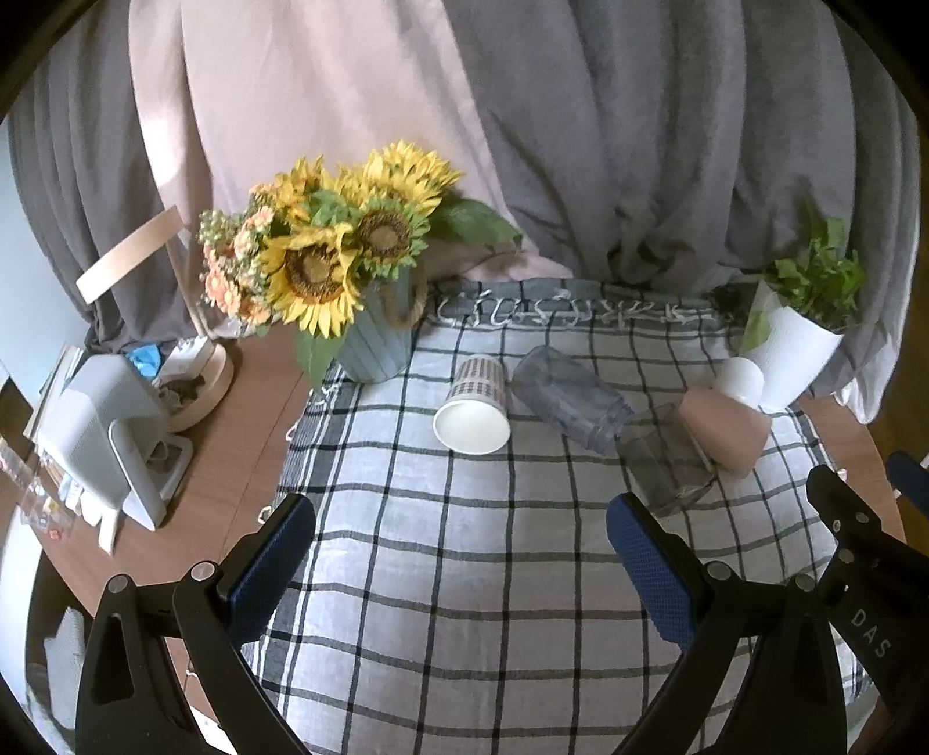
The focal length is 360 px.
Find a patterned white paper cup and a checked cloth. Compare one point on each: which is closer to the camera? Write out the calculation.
Patterned white paper cup: pixel (472, 423), depth ≈ 33.1 cm
Checked cloth: pixel (459, 606), depth ≈ 25.5 cm
Comparison: 25.5 < 33.1
Closer: checked cloth
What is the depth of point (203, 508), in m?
0.329
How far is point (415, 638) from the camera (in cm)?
23.7
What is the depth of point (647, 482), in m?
0.313
